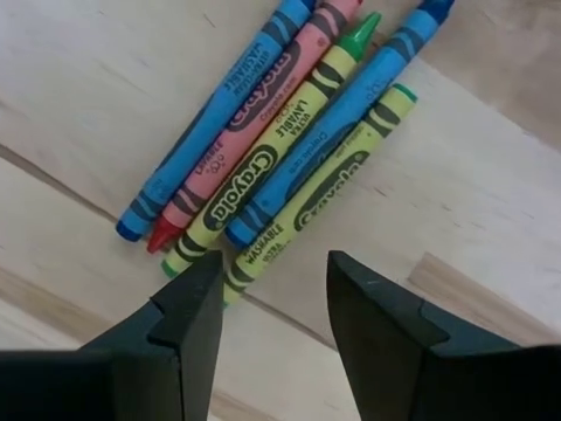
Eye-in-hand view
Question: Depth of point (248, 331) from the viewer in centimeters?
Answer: 12.4 centimeters, roughly.

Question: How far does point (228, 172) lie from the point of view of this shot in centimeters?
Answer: Maybe 10.7 centimeters.

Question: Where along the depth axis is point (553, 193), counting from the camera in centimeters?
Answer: It's roughly 11.9 centimeters from the lens.

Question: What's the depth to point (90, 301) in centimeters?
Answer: Somewhere near 11.9 centimeters.

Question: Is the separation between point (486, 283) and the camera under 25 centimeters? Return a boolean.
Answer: true

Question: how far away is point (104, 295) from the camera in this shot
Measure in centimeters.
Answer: It's roughly 11.9 centimeters from the lens.

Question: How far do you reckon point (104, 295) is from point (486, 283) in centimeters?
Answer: Close to 12.1 centimeters.

